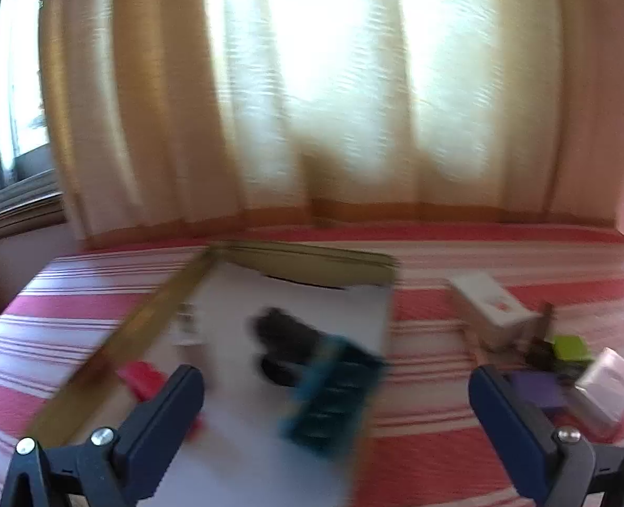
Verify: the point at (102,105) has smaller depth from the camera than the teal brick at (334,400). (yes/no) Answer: No
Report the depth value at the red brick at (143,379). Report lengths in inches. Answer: Approximately 7.2 inches
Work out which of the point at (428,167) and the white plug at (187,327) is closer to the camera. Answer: The white plug at (187,327)
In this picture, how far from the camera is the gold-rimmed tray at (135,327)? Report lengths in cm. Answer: Approximately 23.1 centimeters
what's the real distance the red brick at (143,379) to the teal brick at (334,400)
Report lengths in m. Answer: Approximately 0.131 meters
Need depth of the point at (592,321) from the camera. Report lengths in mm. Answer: Approximately 247 millimeters
